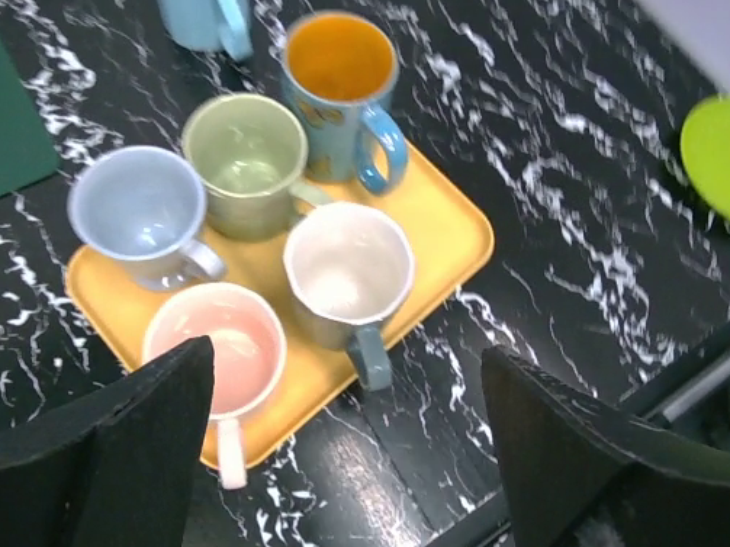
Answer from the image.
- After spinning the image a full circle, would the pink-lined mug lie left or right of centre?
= left
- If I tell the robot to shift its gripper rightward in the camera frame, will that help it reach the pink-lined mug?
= no
